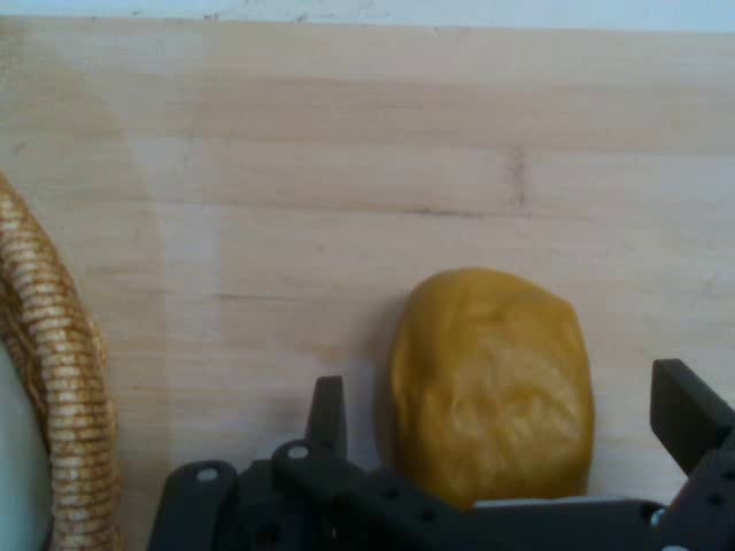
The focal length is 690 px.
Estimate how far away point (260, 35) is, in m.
0.25
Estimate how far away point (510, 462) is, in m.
0.17
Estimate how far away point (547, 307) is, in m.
0.19
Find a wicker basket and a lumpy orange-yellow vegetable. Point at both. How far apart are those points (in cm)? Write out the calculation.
Wicker basket: pixel (49, 335), depth: about 16.0 cm
Lumpy orange-yellow vegetable: pixel (490, 385), depth: about 17.6 cm
Difference across the image: about 10.5 cm
Depth difference = 17.6 - 16.0 = 1.6 cm
Total distance = sqrt(difference across the image^2 + depth difference^2) = sqrt(10.5^2 + 1.6^2) = 10.6 cm
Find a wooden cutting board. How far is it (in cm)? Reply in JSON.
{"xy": [246, 188], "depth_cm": 24.0}
